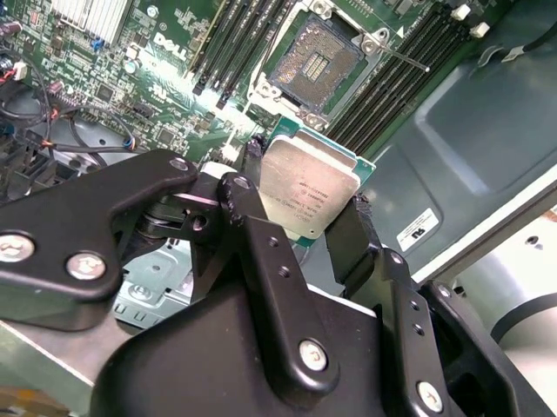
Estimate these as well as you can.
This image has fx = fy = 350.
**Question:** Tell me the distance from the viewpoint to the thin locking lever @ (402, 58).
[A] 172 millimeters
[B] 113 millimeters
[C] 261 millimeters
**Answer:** [C]

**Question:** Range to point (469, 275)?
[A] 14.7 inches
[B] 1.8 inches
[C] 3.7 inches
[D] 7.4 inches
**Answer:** [A]

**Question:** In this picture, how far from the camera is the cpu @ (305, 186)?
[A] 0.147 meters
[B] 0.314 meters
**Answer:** [A]

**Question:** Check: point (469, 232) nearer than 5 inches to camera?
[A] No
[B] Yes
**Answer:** [A]

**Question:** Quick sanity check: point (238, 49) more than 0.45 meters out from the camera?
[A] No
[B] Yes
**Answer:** [A]

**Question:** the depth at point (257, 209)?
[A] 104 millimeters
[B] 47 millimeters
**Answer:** [A]

